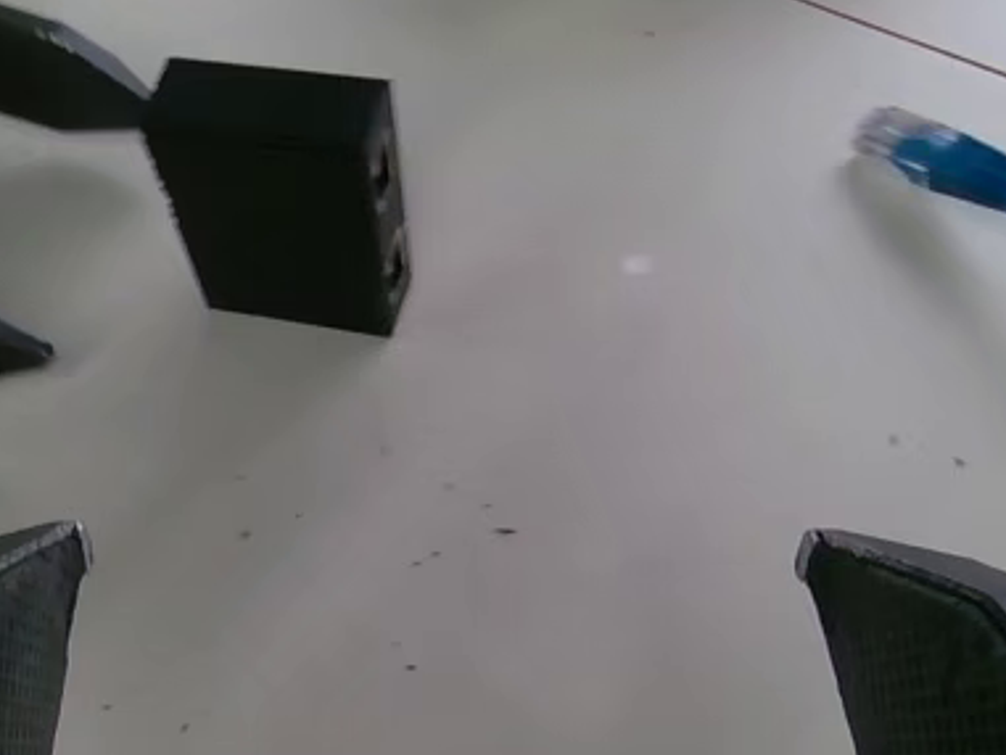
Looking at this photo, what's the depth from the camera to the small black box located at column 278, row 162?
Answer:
Its depth is about 8 in.
